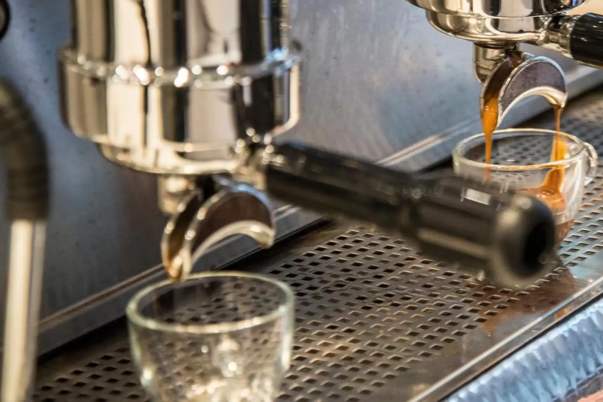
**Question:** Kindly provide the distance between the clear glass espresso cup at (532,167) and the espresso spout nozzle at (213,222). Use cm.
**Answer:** From the clear glass espresso cup at (532,167) to the espresso spout nozzle at (213,222) it is 25.3 centimetres.

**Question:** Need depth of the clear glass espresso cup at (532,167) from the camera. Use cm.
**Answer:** The range from the camera to the clear glass espresso cup at (532,167) is 95.9 centimetres.

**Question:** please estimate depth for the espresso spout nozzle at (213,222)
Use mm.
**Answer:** The camera is separated from the espresso spout nozzle at (213,222) by 741 millimetres.

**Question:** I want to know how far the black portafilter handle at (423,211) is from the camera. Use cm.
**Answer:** The distance from the camera to the black portafilter handle at (423,211) is 68.2 centimetres.

